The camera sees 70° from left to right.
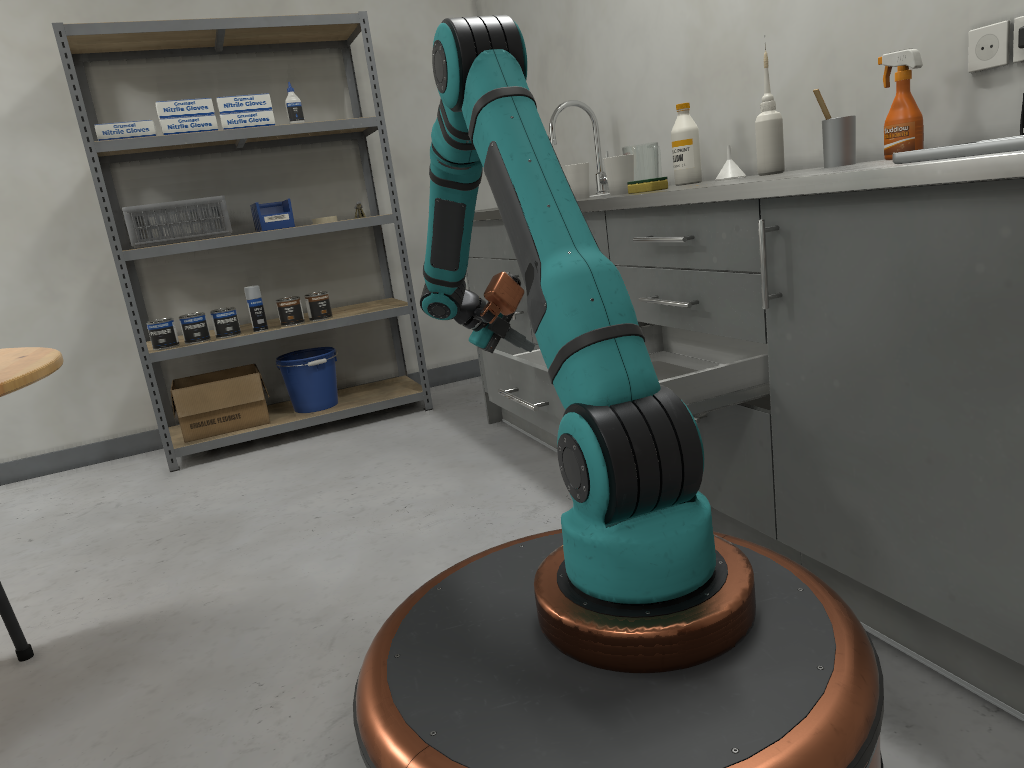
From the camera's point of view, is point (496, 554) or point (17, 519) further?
point (17, 519)

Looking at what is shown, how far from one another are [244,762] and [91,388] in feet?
8.55

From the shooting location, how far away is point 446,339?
4055mm

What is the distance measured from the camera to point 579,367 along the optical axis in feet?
2.69

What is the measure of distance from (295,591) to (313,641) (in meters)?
0.28

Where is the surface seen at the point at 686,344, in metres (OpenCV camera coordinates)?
(0.461, -0.104, 1.945)

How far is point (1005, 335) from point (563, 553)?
695mm

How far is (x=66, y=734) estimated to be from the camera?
1.52m

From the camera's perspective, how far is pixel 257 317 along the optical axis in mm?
3239

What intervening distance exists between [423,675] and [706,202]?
117.2 cm

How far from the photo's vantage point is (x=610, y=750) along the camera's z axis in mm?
675

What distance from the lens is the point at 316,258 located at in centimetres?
371.1

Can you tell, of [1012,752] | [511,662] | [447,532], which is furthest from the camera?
[447,532]

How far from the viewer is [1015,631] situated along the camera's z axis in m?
1.12

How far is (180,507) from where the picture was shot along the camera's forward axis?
8.992 ft

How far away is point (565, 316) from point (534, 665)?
0.39m

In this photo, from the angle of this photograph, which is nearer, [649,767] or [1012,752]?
[649,767]

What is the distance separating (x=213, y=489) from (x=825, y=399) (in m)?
2.35

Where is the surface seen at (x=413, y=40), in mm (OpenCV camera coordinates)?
(-497, -1732, 3712)

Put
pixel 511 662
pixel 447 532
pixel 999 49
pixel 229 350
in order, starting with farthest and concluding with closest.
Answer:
pixel 229 350 > pixel 447 532 > pixel 999 49 > pixel 511 662

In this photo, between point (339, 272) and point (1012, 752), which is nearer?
point (1012, 752)

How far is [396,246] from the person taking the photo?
3859mm

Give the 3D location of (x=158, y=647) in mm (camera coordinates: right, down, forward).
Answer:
(-865, 645, 1801)
